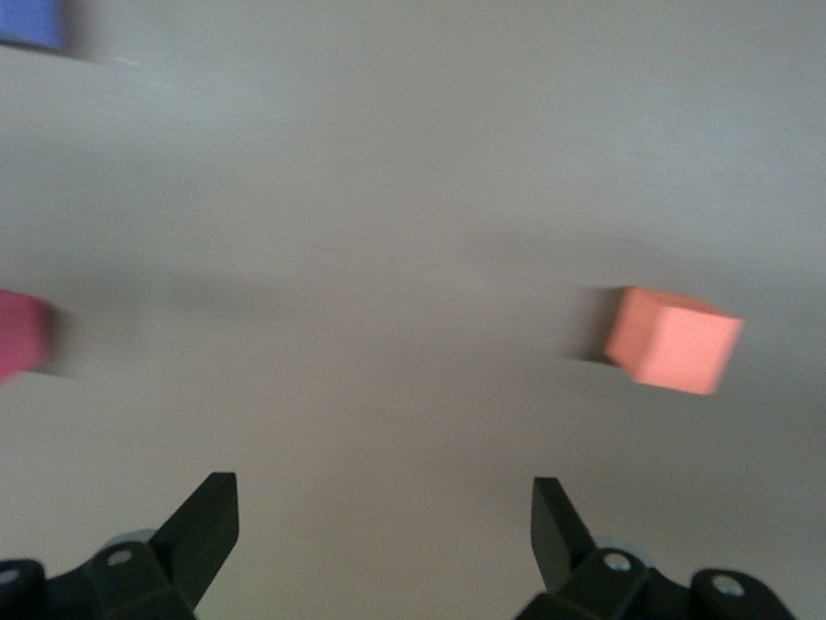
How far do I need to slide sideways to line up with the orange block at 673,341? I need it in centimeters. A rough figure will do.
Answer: 20 right
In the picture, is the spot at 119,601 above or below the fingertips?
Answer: below
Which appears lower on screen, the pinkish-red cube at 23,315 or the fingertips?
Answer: the fingertips
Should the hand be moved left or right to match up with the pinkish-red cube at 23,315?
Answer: left
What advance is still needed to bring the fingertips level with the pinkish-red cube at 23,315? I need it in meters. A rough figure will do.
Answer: 0.24
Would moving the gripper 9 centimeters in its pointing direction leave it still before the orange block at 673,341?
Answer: yes
